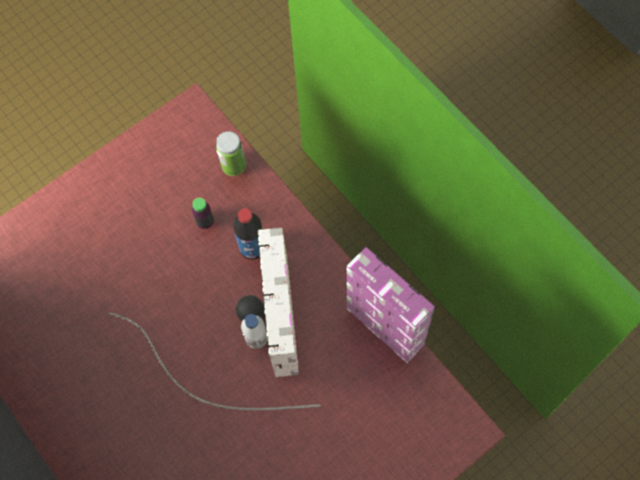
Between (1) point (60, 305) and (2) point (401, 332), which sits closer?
(2) point (401, 332)

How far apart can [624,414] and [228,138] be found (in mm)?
1535

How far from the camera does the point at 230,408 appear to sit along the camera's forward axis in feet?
7.136

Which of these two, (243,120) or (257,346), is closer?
(257,346)

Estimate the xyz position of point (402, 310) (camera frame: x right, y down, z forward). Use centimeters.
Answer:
(16.8, 14.4, 195.0)

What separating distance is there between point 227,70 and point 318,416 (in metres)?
1.649

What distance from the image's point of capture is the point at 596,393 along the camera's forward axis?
295.9cm

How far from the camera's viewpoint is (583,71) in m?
3.388

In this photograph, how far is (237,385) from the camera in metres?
2.198

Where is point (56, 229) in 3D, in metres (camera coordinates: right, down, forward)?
(-0.650, -0.026, 2.357)

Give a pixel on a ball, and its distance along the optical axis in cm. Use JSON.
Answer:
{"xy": [249, 307], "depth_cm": 219.8}

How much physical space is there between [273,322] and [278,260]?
0.467ft

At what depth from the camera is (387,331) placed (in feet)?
6.995

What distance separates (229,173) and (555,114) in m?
1.436

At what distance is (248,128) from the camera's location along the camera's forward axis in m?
3.339

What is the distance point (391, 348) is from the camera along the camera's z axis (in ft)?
7.277

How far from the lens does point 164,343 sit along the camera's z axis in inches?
88.21

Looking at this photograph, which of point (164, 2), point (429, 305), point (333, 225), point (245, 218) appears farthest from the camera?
point (164, 2)
